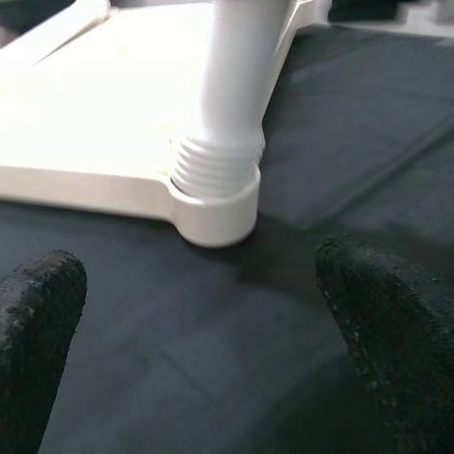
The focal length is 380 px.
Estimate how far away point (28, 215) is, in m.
0.282
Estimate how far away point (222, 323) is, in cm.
18.9
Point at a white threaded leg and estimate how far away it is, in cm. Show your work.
Pixel: (219, 148)
Endpoints: (199, 87), (265, 104)
Span in pixels = sqrt((265 - 199)^2 + (104 - 87)^2) = 68 px
Real span ≈ 3.5 cm
Depth = focal length * real span / span in pixels = 380 * 3.5 / 68 = 19.6 cm
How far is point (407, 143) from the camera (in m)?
0.296
